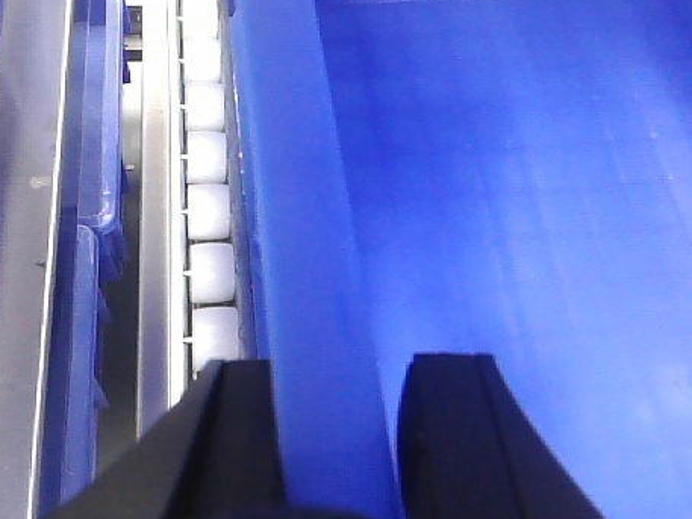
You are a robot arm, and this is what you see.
| spatial distance the bin @ x=550, y=238 to the point at x=338, y=403 | 21.9 cm |
| spatial distance the point at x=374, y=18 to the point at x=236, y=170 | 11.4 cm |
| spatial distance the point at x=442, y=303 to the point at x=545, y=150 | 9.5 cm |
| spatial distance the point at x=514, y=294 to the point at x=600, y=466 | 6.5 cm |
| the bin @ x=550, y=238 distance from lens | 30.3 cm |
